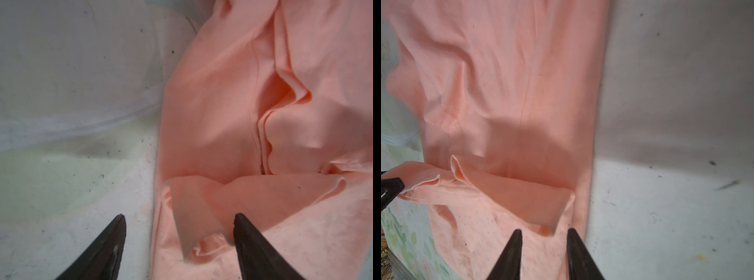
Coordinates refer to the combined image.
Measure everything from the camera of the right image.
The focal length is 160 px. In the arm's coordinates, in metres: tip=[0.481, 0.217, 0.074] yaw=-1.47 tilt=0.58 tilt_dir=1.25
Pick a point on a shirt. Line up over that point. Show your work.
Shirt: pixel (506, 84)
Spot straight below the gripper: (566, 204)
Error right in the picture ≈ -0.065 m
Error up in the picture ≈ 0.088 m
Picture right, in the arm's axes = (cos(yaw), sin(yaw)) = (cos(-1.47), sin(-1.47)) = (0.101, -0.995)
Picture up, in the arm's axes = (-sin(yaw), cos(yaw)) = (0.995, 0.101)
Move = error right · picture right + error up · picture up = -0.065 · (0.101, -0.995) + 0.088 · (0.995, 0.101) = (0.081, 0.074) m
Target = tip + move = (0.481, 0.217) + (0.081, 0.074) = (0.562, 0.291) m
Distance to move = √(0.081² + 0.074²) = 0.110 m
Lined up before moving (within 0.02 m)? 0.110 ≥ 0.02, so no
